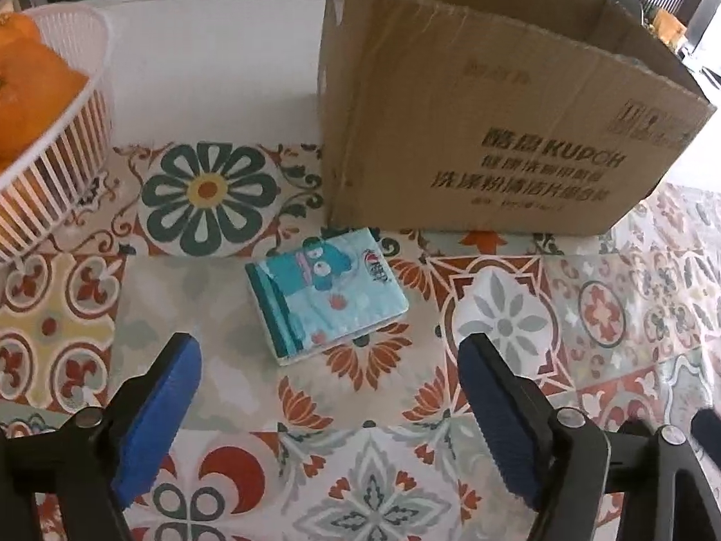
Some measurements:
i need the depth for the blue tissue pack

The depth is 19.5 centimetres.

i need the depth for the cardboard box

The depth is 15.5 centimetres.

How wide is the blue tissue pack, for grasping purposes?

Best guess: 7.1 centimetres.

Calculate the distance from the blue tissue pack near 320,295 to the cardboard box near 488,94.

Looks like 12.4 centimetres.

